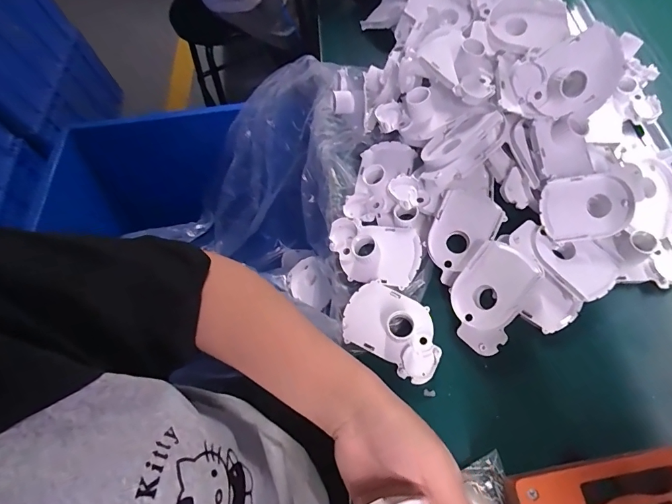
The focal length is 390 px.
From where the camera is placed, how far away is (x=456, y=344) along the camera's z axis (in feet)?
1.208

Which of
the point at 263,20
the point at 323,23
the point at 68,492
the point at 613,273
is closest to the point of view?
the point at 68,492

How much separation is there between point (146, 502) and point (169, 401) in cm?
6.3

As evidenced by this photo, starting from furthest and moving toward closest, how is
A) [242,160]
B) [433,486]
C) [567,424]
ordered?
[242,160] > [567,424] > [433,486]

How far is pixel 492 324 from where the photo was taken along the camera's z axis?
1.152 ft

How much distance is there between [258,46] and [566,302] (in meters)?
1.174

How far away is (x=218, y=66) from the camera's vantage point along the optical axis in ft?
4.664

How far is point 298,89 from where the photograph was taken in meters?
0.607

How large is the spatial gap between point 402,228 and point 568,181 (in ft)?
0.563

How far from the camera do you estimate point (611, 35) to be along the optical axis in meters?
0.332

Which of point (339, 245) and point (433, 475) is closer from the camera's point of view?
point (433, 475)

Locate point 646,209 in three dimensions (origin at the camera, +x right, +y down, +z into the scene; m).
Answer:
(0.330, -0.046, 0.381)

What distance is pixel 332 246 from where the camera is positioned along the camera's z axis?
1.402ft

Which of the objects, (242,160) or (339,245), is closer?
(339,245)

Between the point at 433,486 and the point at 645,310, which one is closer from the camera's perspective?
the point at 433,486

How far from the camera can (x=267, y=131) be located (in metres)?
0.661

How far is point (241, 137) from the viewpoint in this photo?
0.791m

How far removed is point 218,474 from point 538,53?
1.455 feet

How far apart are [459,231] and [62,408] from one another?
1.121ft

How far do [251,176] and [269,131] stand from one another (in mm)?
157

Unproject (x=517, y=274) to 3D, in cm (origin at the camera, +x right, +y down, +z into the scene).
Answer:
(17.2, 2.1, 35.1)

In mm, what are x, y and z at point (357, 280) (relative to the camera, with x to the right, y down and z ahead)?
(24, 30, 413)

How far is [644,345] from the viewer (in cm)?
34.7
